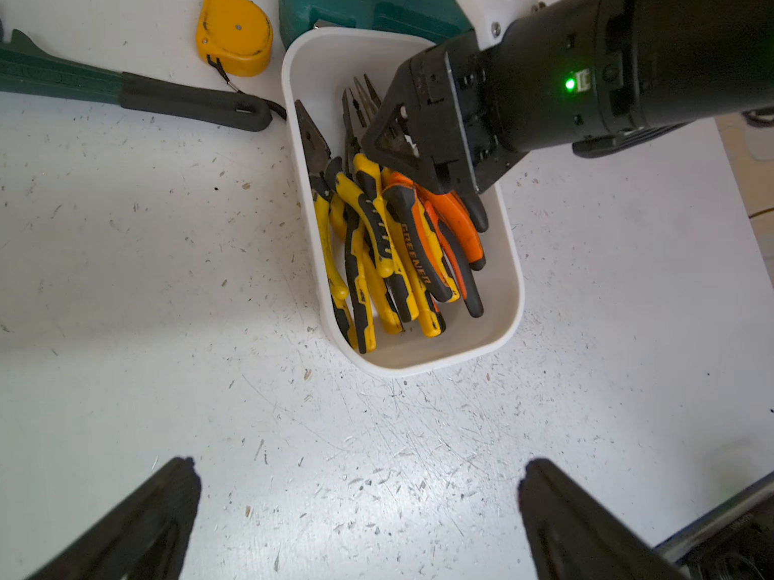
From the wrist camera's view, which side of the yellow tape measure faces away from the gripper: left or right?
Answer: Left.
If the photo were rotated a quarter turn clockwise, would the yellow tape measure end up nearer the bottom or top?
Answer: Top.
